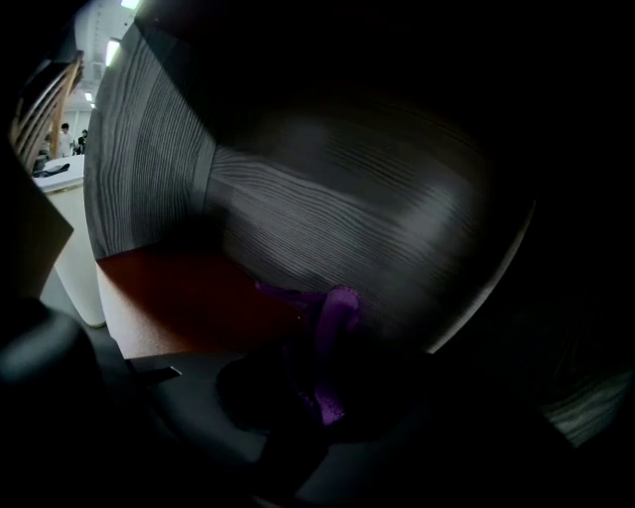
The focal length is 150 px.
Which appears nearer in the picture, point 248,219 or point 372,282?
point 372,282

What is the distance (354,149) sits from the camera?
91 millimetres

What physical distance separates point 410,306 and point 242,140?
0.21m

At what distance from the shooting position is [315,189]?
10.8 cm

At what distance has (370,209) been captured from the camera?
0.325ft

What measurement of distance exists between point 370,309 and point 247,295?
0.11 m

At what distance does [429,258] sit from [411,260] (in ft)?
0.04

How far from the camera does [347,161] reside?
3.74 inches

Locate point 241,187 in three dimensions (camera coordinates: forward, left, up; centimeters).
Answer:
(13.1, 7.5, 6.5)

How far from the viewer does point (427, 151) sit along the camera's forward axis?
0.246 ft

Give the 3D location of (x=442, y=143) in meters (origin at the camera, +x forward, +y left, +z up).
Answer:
(0.070, -0.083, 0.074)

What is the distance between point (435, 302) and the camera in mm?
98

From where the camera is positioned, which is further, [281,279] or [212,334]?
[281,279]

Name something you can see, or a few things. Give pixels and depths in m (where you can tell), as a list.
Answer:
- purple cloth [335, 319]
- red compartment floor [188, 297]: 0.097 m

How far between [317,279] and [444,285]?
0.10m

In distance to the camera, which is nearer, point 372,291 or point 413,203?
point 413,203

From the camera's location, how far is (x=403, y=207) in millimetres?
91

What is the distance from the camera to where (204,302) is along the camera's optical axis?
0.10m
